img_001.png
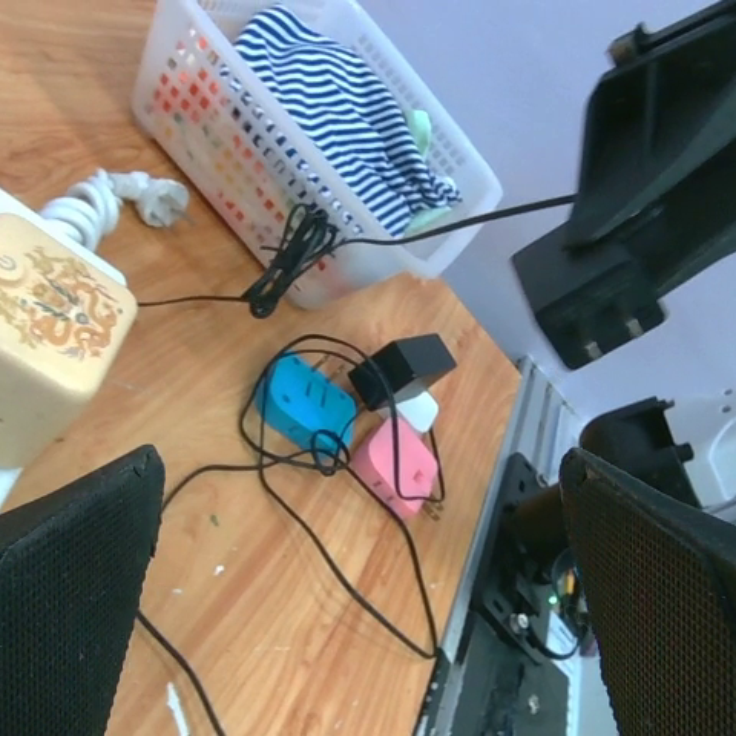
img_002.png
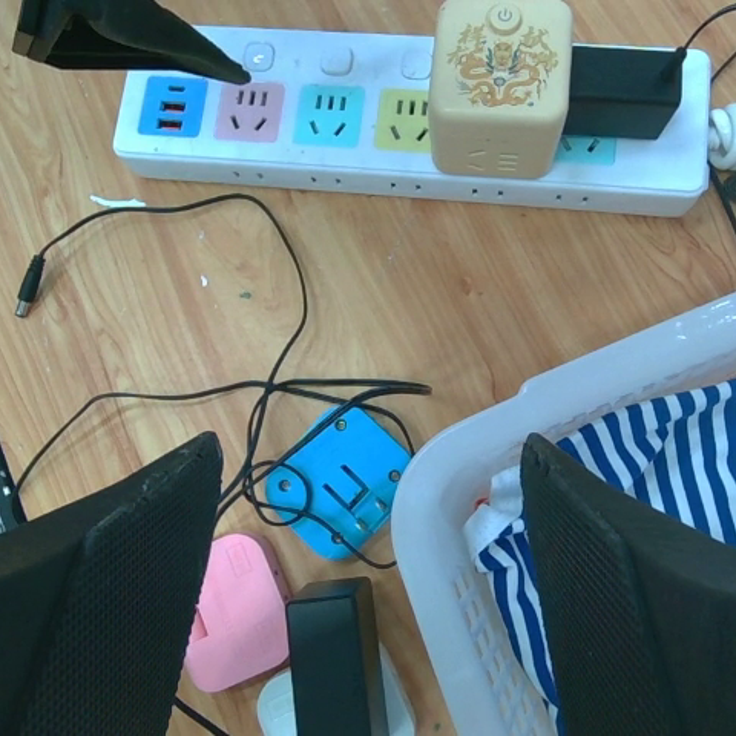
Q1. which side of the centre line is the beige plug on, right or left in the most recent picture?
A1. Right.

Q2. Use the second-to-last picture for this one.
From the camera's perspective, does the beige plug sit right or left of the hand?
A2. Left.

